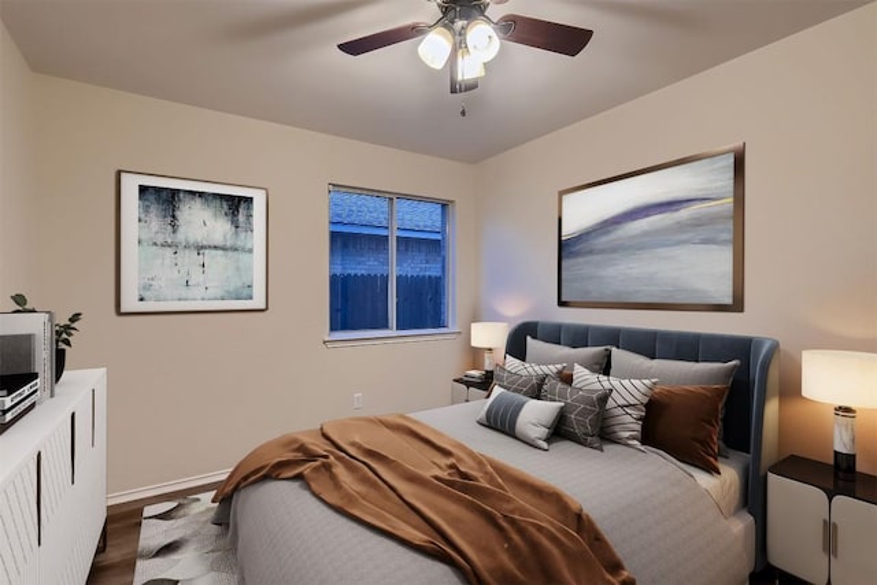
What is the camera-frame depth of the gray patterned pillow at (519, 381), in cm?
261.1
